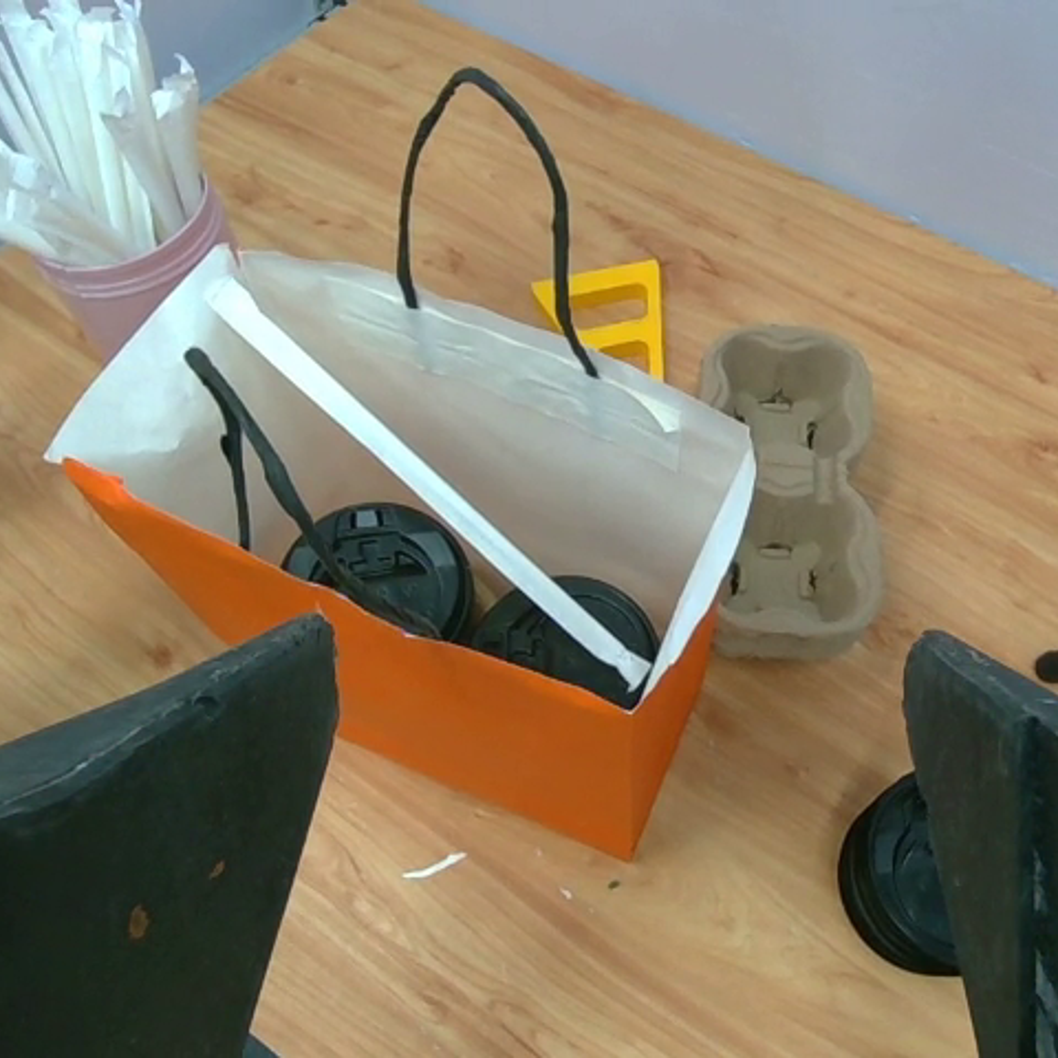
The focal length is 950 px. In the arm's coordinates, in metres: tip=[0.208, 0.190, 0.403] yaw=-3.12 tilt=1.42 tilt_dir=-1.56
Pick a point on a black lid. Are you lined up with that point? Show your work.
Black lid: at (519, 638)
Spot straight below the gripper: (618, 953)
Offset right in the image ~ -0.047 m
Offset up in the image ~ 0.115 m
Image right, in the arm's axes = (cos(yaw), sin(yaw)) = (cos(-3.12), sin(-3.12)) = (-1.000, -0.022)
Image up, in the arm's axes = (-sin(yaw), cos(yaw)) = (0.022, -1.000)
Move = offset right * image right + offset up * image up = -0.047 * (-1.000, -0.022) + 0.115 * (0.022, -1.000) = (0.050, -0.114) m
Target = tip + move = (0.208, 0.190) + (0.050, -0.114) = (0.258, 0.076) m
Length of the move = sqrt(0.050**2 + (-0.114)**2) = 0.124 m
Lined up (within 0.02 m)? 0.124 >= 0.02, so no
